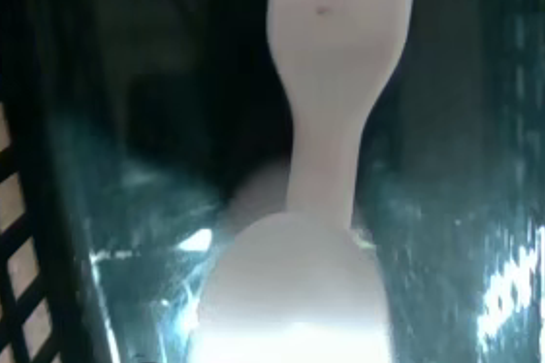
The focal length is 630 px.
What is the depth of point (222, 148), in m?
0.124
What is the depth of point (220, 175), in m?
0.125
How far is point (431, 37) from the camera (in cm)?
11.9
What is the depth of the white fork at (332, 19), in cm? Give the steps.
Actual size ≈ 2.5 cm
Edge pixels: (269, 12), (406, 28)
Apparent size = √((406 - 269)² + (28 - 12)²) = 138 px
Distance = focal length · actual size / apparent size = 630 · 2.5 / 138 = 11.4 cm
